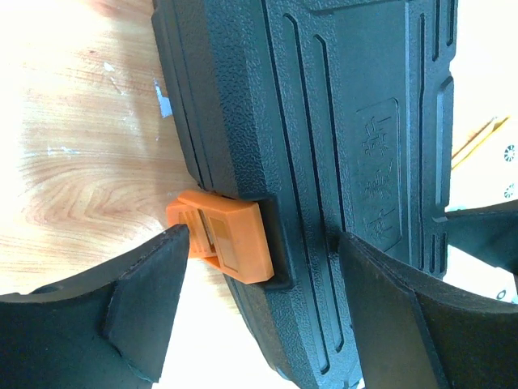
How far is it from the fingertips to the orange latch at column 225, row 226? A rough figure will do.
About 34 mm straight-line.
